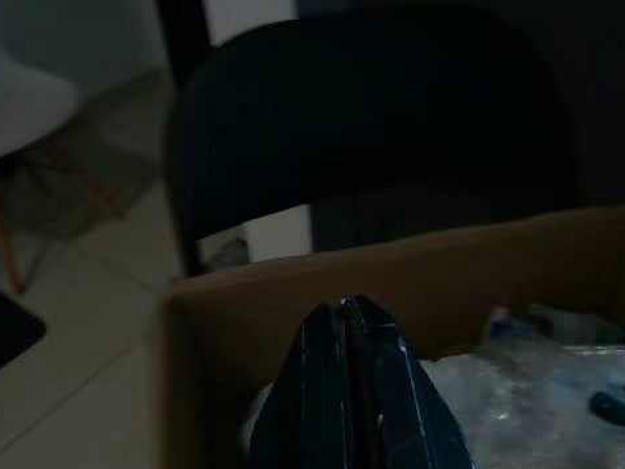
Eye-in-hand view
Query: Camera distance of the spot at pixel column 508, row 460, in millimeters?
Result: 327 mm
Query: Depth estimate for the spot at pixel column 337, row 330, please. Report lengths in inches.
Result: 4 in
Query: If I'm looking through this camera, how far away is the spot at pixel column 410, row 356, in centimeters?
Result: 8 cm
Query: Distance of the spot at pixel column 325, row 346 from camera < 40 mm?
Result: no
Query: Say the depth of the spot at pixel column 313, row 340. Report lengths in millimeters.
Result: 89 mm
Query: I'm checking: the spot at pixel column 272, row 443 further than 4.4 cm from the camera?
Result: yes
